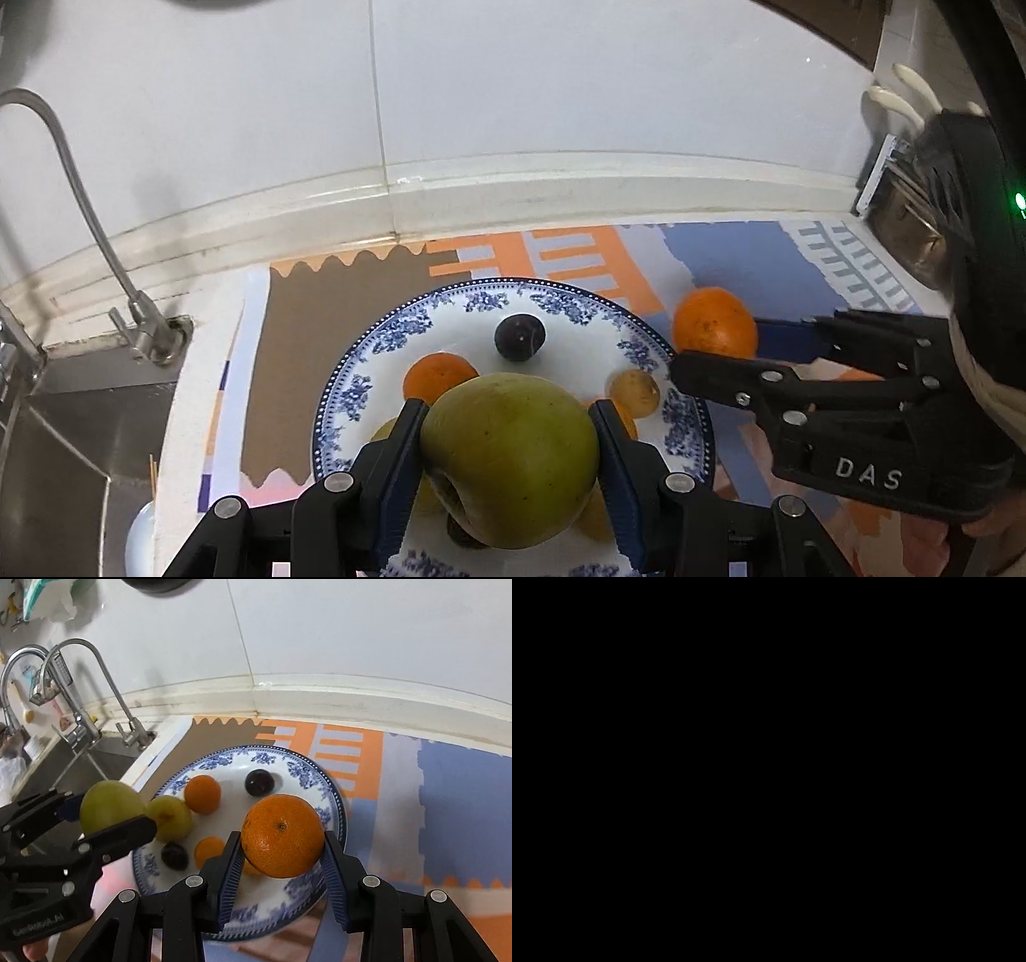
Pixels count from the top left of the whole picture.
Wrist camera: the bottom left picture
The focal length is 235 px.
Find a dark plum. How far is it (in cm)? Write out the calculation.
Location: (259, 782)
Opposite edges: (245, 789), (272, 776)
Apparent size = √((272 − 245)² + (789 − 776)²) = 30 px
True size ≈ 2.9 cm
Depth = focal length × true size ÷ apparent size = 235 × 2.9 ÷ 30 = 22.7 cm
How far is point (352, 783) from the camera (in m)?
0.232
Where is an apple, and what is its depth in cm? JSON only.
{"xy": [109, 807], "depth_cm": 10.6}
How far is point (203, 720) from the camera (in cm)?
36.1
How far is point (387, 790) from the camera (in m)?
0.218
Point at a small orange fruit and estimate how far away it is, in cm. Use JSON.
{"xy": [209, 848], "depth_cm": 17.7}
